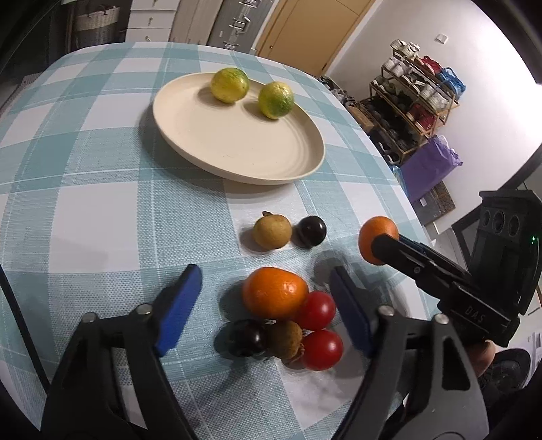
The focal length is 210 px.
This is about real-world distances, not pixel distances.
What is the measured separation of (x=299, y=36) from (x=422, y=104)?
1594 millimetres

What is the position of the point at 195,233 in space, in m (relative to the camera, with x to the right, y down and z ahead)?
(-0.056, 0.017, 0.160)

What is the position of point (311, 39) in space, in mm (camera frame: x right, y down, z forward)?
(553, -2088, 1820)

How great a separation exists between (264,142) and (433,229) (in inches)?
75.93

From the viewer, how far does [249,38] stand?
4.085 ft

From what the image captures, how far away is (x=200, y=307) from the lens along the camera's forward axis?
0.13 meters

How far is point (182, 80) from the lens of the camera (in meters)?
0.22

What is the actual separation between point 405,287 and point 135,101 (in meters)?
0.45

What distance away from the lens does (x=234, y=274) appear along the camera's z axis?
0.16 m

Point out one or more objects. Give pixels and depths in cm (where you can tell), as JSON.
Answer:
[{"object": "dark grape", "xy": [246, 337], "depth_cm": 11.3}, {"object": "table", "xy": [85, 190]}, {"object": "cream plate", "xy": [237, 149], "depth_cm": 22.4}, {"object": "brown longan", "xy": [285, 339], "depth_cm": 11.6}]

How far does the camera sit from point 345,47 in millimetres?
1923

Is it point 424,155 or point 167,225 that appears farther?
point 424,155

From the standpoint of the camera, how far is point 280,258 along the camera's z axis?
0.18 meters

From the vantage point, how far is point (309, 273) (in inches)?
7.23

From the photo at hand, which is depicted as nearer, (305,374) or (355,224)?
(305,374)

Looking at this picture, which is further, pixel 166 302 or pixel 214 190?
pixel 214 190

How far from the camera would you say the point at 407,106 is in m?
1.31

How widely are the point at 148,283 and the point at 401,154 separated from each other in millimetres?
1882
